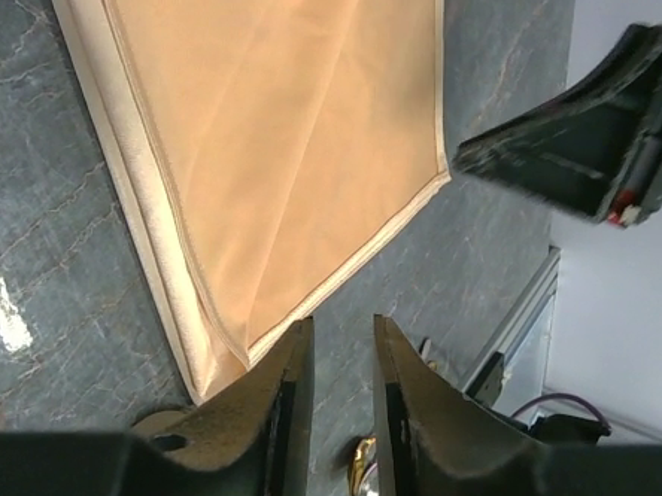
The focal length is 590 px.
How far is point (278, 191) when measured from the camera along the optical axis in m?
0.284

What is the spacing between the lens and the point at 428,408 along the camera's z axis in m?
0.088

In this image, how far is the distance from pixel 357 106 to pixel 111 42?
0.503 ft

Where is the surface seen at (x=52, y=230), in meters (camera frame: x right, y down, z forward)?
(-0.096, -0.006, 0.203)

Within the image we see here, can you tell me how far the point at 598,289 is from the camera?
78.7 cm

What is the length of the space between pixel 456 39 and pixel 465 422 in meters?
0.372

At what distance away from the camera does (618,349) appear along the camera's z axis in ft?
2.708

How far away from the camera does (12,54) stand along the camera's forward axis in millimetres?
178

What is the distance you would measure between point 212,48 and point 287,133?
0.189ft

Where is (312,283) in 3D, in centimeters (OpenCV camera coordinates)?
(-1.0, 2.0, 33.4)

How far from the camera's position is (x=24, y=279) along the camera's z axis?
0.199m

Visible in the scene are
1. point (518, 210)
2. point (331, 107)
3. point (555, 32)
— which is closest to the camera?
point (331, 107)

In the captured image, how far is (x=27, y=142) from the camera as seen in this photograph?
0.188 m

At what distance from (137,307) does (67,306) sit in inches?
1.24

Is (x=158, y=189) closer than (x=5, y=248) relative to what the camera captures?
No

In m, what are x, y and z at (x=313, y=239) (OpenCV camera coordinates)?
(-0.009, -0.005, 0.324)

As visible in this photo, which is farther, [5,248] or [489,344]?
[489,344]

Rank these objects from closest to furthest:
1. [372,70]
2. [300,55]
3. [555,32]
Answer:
[300,55]
[372,70]
[555,32]

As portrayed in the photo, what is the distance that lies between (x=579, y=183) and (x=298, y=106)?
0.501ft

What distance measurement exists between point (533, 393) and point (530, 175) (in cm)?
66.9

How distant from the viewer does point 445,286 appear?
1.644 feet

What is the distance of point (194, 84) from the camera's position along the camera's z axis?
233 millimetres

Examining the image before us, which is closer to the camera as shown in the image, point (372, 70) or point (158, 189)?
point (158, 189)
